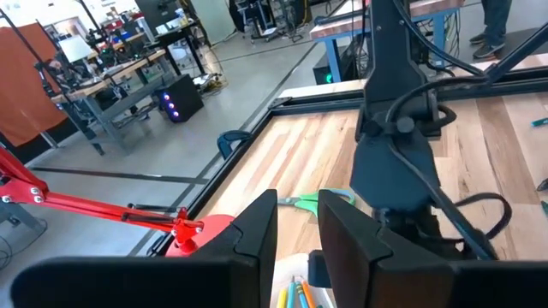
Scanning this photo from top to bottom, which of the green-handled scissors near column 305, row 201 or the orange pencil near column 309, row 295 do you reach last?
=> the orange pencil
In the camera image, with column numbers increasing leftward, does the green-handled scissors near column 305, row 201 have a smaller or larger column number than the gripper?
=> smaller
